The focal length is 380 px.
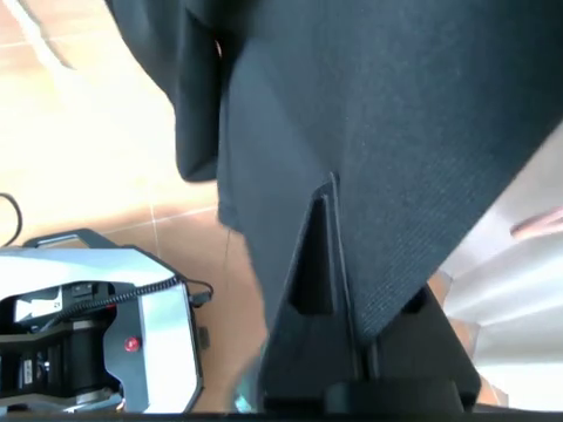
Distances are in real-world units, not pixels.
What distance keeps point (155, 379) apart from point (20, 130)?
98.2cm

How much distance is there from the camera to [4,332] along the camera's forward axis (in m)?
0.871

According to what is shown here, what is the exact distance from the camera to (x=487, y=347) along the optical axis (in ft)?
3.276

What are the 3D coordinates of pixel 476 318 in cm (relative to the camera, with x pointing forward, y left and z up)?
(102.3, -55.6, -30.5)

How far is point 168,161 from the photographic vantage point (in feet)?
4.136

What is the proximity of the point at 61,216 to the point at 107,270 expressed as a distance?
0.433 meters

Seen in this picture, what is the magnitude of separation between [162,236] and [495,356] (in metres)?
1.001

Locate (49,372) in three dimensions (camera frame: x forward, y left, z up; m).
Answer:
(0.800, 0.466, -0.327)

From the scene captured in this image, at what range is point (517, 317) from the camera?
0.853 m

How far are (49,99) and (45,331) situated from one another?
856 millimetres

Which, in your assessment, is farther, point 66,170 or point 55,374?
point 66,170

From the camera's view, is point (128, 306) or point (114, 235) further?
point (114, 235)

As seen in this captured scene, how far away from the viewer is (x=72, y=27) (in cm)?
146.5

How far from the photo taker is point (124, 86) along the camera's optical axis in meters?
1.372

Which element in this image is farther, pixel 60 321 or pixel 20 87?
pixel 20 87

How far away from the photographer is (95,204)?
1196 mm

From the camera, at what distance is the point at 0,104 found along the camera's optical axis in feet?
4.326

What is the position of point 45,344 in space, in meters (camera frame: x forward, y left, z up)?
(0.820, 0.486, -0.276)

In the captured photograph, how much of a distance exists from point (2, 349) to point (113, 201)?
1.678 ft

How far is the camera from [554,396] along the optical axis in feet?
2.713

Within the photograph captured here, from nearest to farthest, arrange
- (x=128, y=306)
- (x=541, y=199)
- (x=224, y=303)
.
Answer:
(x=541, y=199), (x=128, y=306), (x=224, y=303)

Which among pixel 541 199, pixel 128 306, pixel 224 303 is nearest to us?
pixel 541 199

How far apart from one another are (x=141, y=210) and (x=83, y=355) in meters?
0.488
